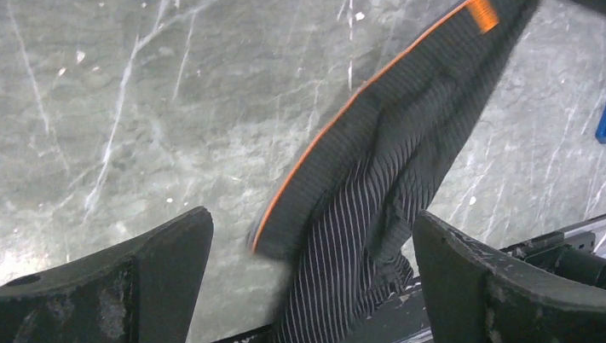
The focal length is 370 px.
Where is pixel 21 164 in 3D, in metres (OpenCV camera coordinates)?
(-0.160, -0.004, 0.218)

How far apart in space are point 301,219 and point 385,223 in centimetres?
8.3

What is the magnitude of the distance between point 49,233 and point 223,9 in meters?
0.18

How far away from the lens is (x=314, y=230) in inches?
12.31

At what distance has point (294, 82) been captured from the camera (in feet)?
0.94

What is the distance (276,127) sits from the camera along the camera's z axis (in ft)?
0.94

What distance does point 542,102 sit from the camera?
44.6cm

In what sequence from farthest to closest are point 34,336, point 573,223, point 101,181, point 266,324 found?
point 573,223 > point 266,324 > point 101,181 > point 34,336

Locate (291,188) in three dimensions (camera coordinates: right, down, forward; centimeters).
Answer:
(-0.9, 1.3, 30.0)

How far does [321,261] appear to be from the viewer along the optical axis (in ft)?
1.04

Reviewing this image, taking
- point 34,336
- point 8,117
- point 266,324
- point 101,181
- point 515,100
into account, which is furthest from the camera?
point 515,100

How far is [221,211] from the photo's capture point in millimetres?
278

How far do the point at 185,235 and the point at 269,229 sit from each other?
177mm

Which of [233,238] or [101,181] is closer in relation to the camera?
[101,181]

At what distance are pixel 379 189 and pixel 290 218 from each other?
85 mm

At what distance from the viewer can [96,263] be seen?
0.09 m

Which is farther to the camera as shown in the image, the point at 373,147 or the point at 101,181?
the point at 373,147

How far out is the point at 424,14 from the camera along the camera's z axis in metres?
0.34

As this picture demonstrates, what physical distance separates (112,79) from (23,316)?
7.99 inches

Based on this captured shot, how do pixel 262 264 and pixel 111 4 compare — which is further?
pixel 262 264

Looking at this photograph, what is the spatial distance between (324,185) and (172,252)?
0.681 feet

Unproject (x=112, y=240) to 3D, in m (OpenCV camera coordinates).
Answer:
(-0.124, 0.045, 0.247)

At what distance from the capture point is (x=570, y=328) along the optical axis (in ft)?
0.17
